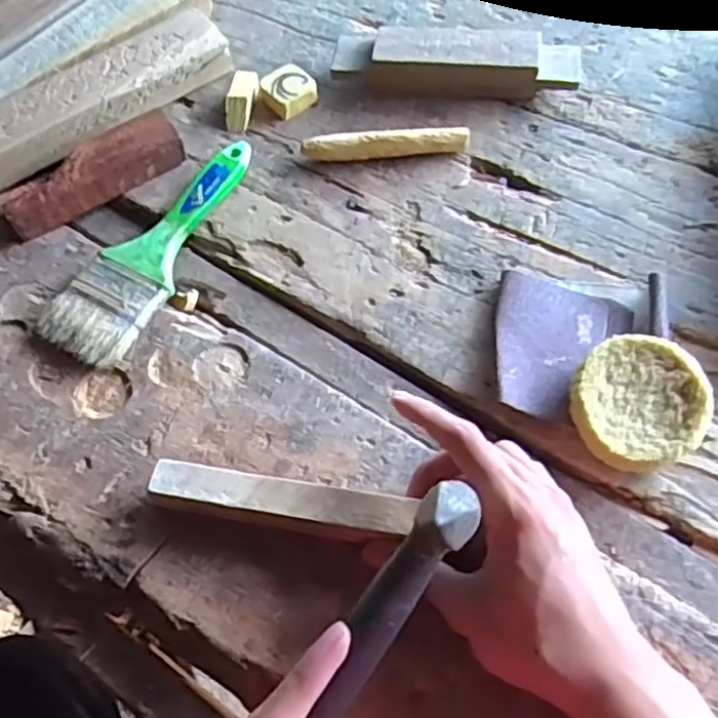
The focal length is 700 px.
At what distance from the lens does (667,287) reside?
45.8 cm

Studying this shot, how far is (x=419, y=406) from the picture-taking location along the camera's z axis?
0.36 metres

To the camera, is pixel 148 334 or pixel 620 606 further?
pixel 148 334

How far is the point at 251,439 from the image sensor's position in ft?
1.36

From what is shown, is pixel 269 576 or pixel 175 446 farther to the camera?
pixel 175 446

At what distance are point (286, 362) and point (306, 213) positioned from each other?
0.12 metres

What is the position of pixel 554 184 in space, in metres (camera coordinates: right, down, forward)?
(0.141, -0.126, 0.507)

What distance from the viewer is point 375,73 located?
1.780ft

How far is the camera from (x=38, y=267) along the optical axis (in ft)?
1.60

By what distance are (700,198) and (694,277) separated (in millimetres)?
68

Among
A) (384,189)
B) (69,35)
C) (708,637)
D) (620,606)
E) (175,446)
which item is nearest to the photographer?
(620,606)

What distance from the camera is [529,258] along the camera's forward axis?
477 millimetres

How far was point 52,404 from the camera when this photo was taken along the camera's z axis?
0.43 metres

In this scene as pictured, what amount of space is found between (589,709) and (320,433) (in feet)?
0.65

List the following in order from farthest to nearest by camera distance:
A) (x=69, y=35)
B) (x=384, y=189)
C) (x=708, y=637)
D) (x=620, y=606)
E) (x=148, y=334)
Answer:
(x=69, y=35) > (x=384, y=189) > (x=148, y=334) > (x=708, y=637) > (x=620, y=606)

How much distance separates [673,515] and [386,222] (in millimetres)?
262

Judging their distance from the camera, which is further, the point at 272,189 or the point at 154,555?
the point at 272,189

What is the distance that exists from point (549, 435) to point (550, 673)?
144mm

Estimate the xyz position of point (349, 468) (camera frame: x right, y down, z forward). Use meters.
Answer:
(-0.006, 0.063, 0.405)

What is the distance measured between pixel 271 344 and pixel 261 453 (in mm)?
78

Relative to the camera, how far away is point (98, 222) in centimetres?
51.5

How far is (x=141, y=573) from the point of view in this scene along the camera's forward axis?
0.37 meters

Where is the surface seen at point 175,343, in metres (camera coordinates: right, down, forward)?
(-0.118, -0.010, 0.454)
